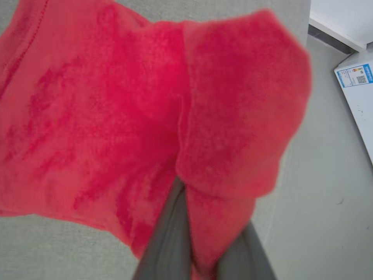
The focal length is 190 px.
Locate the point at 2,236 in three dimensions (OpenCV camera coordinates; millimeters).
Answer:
(-149, 78, 156)

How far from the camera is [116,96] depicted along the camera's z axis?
0.448 ft

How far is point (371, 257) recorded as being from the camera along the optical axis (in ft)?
2.46

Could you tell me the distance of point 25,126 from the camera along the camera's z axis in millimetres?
136

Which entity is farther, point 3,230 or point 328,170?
point 328,170

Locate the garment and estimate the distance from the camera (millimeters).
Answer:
(108, 117), 136 millimeters

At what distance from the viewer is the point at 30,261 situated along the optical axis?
16.3 cm

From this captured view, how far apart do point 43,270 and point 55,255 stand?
1.7 centimetres

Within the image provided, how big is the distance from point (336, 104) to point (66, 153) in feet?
2.77

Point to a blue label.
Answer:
(355,75)

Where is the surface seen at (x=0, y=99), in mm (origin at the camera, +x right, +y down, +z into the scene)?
(-125, -27, 130)

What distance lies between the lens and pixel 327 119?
0.65m

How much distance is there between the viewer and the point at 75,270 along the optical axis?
0.17 meters

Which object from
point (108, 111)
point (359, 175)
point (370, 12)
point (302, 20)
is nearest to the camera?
point (108, 111)

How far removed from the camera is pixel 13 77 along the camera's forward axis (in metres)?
0.13

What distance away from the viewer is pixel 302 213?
2.151ft

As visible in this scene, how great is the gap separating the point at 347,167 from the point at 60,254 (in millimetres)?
907

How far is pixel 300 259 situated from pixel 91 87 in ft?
2.84

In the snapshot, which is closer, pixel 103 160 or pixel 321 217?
pixel 103 160
